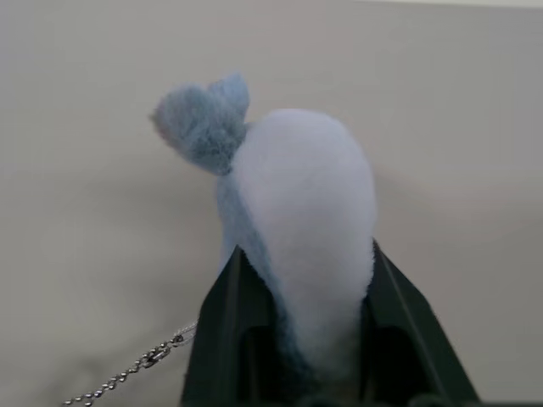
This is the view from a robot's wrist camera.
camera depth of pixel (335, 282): 0.06 m
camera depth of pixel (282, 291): 0.06 m
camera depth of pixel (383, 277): 0.07 m
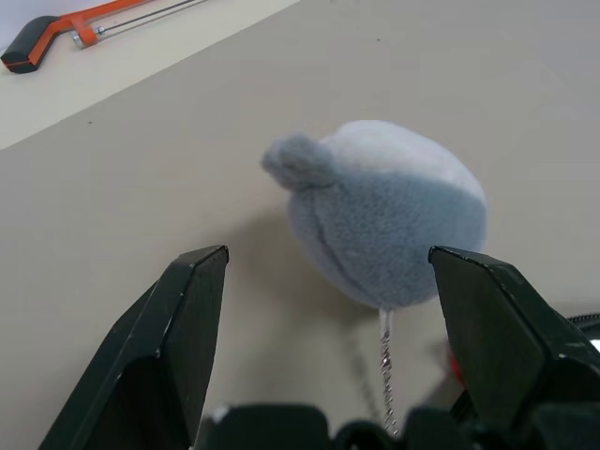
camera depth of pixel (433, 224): 0.11 m
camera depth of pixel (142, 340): 0.06 m
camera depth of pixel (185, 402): 0.07 m
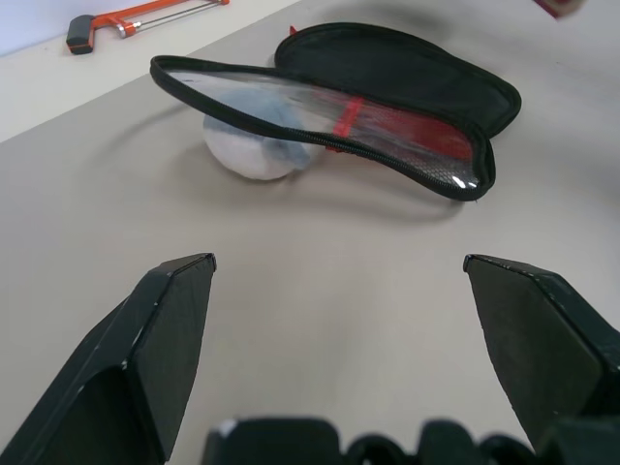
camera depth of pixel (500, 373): 0.08 m
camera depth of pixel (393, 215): 0.25 m
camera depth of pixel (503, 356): 0.08 m
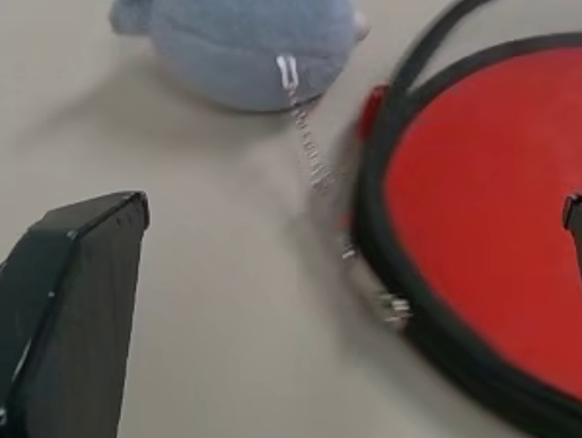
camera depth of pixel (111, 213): 0.09 m
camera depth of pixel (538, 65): 0.27 m
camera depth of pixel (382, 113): 0.26 m
